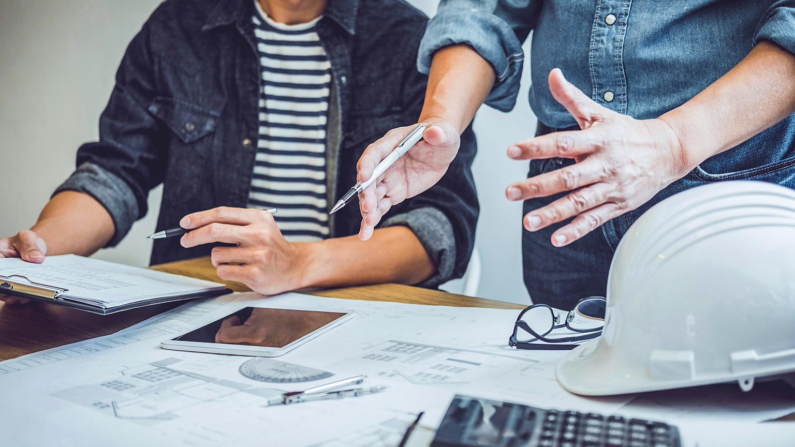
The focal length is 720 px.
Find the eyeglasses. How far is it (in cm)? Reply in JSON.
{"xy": [550, 321], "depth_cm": 70.7}
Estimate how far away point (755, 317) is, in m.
0.493
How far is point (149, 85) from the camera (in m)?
1.172
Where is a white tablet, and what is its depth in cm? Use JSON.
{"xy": [259, 331], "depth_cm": 69.0}
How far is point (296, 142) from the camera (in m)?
1.158
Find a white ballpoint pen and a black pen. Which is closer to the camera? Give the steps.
White ballpoint pen: pixel (383, 165), depth ≈ 68.5 cm
Black pen: pixel (183, 232), depth ≈ 82.7 cm
Depths: 68.5 < 82.7
Closer to the camera: white ballpoint pen
